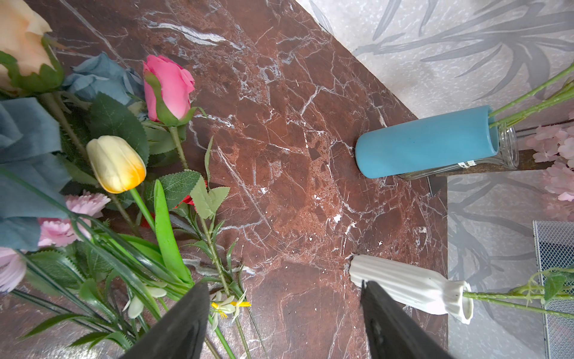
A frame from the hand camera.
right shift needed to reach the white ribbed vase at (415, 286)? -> Yes
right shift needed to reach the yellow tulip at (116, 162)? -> No
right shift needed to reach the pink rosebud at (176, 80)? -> No
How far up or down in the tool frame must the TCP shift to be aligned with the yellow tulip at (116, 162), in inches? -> 1.0 inches up
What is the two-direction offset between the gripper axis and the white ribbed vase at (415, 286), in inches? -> 7.8 inches to the right, 7.4 inches down
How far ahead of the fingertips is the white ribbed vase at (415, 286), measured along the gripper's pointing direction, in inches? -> 5.6 inches
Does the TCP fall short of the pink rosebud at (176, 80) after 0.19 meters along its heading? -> No
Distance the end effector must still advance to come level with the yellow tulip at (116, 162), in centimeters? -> 8.5 centimeters
